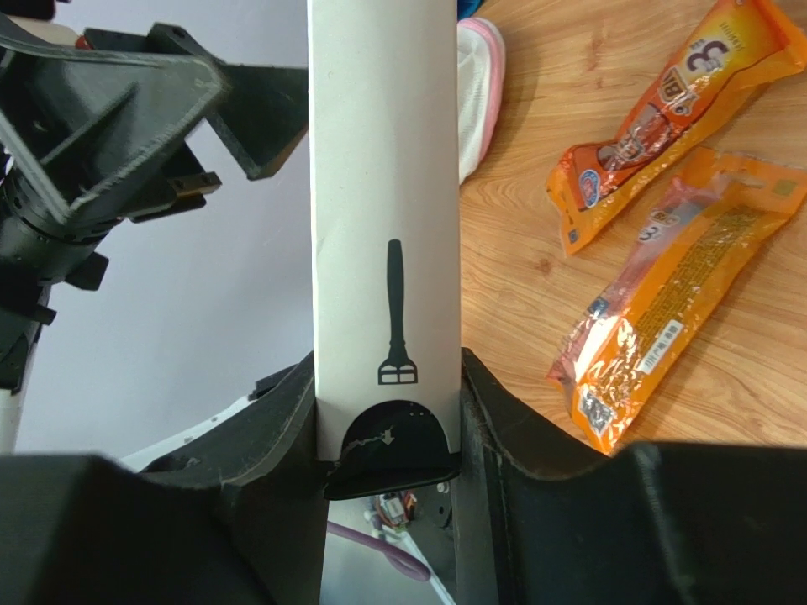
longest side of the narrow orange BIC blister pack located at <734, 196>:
17.3 centimeters
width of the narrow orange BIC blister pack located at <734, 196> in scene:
5.3 centimeters
